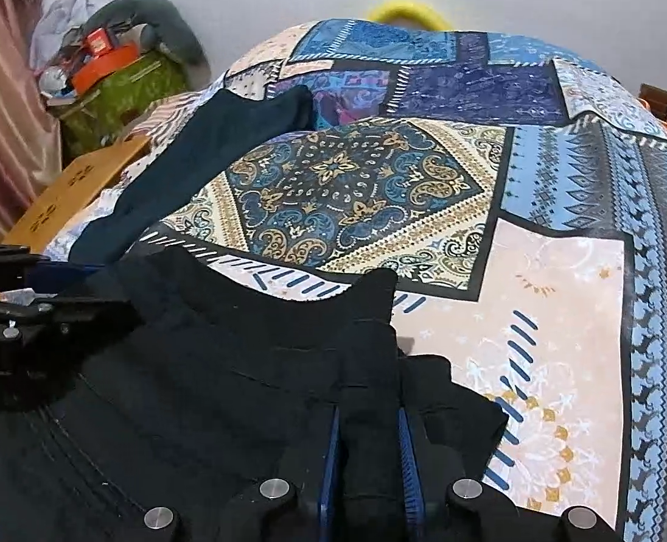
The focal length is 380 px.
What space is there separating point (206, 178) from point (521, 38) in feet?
1.524

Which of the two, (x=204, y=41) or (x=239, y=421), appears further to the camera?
(x=204, y=41)

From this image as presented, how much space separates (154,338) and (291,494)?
12.0 cm

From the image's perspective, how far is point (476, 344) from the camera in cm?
15.7

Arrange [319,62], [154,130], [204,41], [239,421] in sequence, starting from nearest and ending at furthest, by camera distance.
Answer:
[239,421], [319,62], [154,130], [204,41]

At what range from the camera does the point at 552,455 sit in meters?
0.113

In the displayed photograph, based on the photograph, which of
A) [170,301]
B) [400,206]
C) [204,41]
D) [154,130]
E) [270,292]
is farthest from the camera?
[204,41]

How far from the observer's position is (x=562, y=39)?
93.4 cm

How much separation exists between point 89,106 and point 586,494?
1.751m

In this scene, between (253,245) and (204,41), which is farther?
(204,41)

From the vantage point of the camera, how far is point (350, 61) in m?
0.497

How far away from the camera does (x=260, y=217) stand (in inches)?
10.33

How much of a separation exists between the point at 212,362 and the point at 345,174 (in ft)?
0.552

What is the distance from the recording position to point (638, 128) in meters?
0.239

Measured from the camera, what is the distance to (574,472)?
10.7cm

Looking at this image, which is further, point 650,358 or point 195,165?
point 195,165

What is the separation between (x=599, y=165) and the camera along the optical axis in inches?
8.78

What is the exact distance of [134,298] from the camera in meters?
0.177

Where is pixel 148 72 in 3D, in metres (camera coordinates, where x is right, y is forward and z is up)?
(-0.790, 1.299, 0.865)

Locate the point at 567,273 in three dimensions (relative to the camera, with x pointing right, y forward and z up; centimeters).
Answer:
(13.4, 18.7, 0.3)

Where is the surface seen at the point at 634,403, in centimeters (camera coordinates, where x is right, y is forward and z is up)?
(14.6, 13.1, -5.9)

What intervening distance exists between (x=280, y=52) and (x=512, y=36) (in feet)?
1.195

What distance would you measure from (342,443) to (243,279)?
138mm
